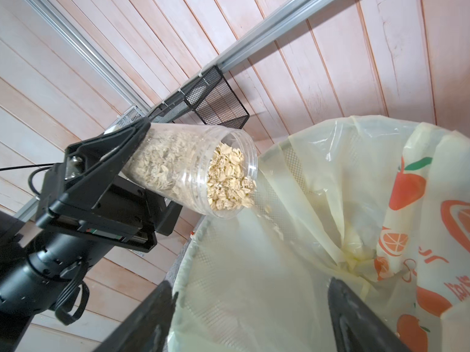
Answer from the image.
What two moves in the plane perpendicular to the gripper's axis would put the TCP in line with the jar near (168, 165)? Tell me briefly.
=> You'd move 0.062 m to the left and 0.029 m up.
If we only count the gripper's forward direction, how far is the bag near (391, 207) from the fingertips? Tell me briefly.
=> 0.109 m forward.
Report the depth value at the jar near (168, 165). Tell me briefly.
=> I'd estimate 0.147 m.
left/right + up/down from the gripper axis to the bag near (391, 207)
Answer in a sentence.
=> It's 0.137 m to the right and 0.029 m down in the gripper's frame.
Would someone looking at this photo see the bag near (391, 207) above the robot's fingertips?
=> Yes.
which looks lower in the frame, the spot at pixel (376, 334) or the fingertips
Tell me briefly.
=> In the frame, the spot at pixel (376, 334) appears lower than the fingertips.
